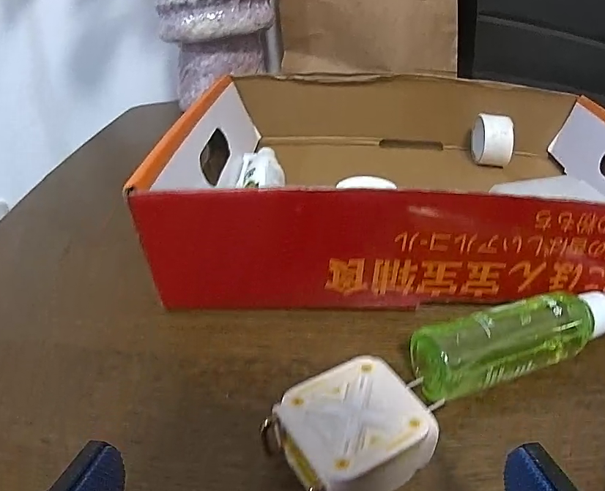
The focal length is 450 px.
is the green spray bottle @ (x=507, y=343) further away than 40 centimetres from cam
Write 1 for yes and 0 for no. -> 0
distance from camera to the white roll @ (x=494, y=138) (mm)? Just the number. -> 340
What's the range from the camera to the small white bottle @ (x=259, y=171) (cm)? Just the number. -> 29.2
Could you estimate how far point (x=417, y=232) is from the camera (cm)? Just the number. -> 18.9
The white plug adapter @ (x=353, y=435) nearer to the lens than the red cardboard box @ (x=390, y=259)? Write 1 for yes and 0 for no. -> 1
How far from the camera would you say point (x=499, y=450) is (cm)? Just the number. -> 15.1
